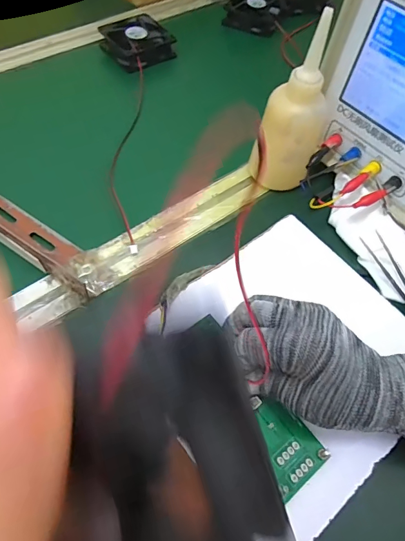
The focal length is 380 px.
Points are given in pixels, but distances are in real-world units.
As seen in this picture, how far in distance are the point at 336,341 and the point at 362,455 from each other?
0.10 m

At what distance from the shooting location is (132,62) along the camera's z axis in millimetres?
508

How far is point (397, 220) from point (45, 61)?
491mm

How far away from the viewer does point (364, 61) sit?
341 millimetres

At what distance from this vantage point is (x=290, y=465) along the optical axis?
26.5cm

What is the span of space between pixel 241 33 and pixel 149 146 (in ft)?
0.74

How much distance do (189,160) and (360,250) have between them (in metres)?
0.40

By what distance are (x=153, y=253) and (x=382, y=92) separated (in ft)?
0.83

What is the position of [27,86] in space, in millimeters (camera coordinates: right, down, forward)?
(-234, -245, 514)

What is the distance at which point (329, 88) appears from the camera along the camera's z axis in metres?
0.38

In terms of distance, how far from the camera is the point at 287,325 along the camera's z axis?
24.7cm

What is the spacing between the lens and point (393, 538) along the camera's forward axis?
28.2 cm

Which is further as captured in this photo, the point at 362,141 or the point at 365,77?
the point at 362,141

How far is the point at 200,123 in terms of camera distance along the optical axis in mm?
664

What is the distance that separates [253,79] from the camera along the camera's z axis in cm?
62.5

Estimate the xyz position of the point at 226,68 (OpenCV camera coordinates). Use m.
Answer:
(0.039, -0.327, 0.623)

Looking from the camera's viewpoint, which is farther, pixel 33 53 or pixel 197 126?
pixel 197 126

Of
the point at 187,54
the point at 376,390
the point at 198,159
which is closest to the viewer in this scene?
the point at 376,390

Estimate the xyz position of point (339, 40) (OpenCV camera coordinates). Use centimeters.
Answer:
(12.3, -20.7, 34.6)

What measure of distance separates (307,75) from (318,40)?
28mm

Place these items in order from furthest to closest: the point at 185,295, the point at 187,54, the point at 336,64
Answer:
the point at 187,54 → the point at 336,64 → the point at 185,295

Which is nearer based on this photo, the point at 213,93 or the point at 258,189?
the point at 258,189

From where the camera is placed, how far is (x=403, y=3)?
0.29 metres
